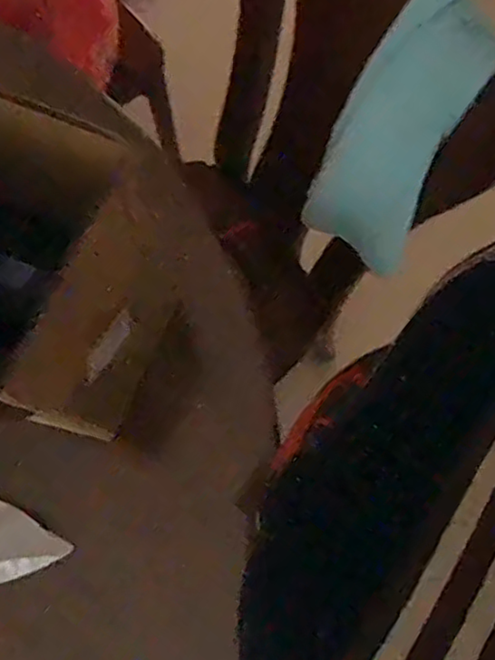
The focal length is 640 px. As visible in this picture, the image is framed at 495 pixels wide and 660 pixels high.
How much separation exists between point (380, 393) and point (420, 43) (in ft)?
1.09

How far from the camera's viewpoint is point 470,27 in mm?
514

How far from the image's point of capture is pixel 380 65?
0.58 m

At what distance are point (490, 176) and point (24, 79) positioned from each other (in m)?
0.78

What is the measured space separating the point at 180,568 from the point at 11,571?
166 millimetres

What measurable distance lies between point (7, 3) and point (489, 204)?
78.2 centimetres

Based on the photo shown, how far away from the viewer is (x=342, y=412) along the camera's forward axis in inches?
15.04

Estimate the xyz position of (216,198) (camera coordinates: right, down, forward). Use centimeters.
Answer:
(-5.7, -24.9, 120.1)

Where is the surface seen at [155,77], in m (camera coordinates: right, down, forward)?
(-0.179, -0.500, 1.254)

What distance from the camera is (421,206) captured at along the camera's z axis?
0.68 metres

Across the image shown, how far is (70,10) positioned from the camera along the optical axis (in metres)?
1.03

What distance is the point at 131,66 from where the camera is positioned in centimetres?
123.4

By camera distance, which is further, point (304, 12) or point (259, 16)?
point (259, 16)

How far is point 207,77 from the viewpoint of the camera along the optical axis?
2.08m

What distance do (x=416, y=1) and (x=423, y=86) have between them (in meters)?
0.07

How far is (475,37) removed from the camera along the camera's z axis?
51.4 cm

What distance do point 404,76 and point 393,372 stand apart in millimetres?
317

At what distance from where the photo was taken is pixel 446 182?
645mm

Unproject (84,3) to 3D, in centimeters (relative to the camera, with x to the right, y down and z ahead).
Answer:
(-26.2, -53.1, 103.2)
